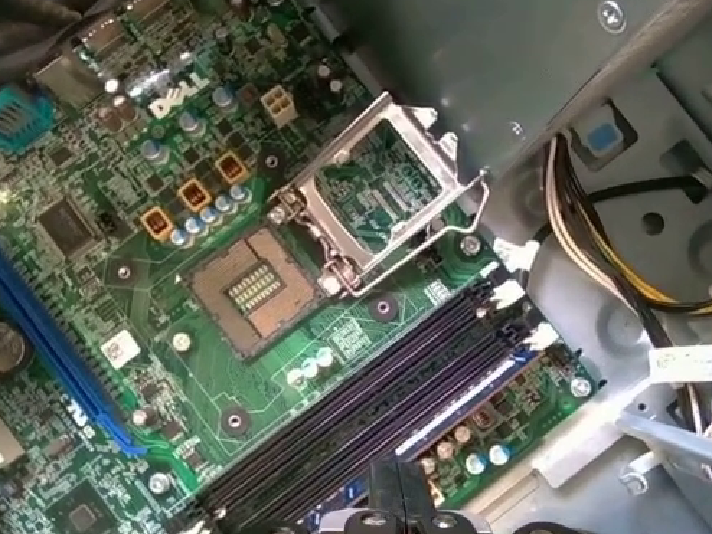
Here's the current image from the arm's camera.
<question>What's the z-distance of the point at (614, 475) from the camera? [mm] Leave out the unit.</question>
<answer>237</answer>
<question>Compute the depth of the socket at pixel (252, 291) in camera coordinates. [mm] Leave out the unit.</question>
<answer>229</answer>
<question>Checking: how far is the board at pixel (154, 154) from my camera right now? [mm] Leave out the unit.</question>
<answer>228</answer>
